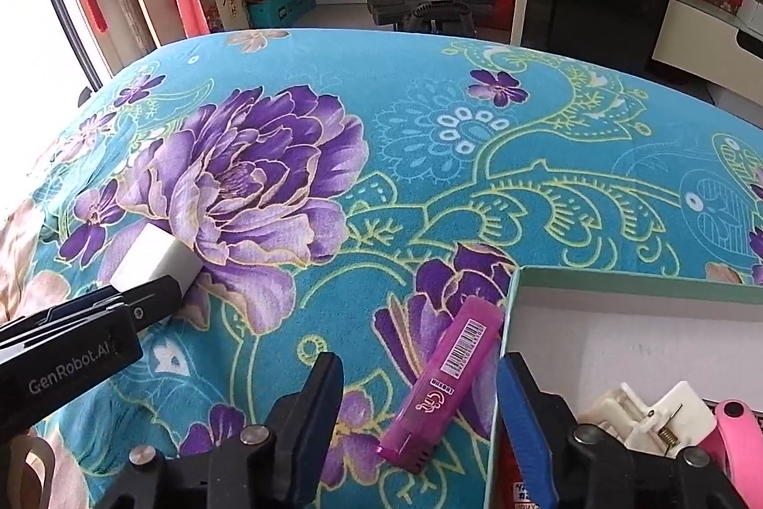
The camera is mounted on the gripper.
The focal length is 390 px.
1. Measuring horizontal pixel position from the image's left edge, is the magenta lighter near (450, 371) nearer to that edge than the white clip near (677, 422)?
yes
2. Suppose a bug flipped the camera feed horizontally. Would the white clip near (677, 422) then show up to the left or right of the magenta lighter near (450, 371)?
left
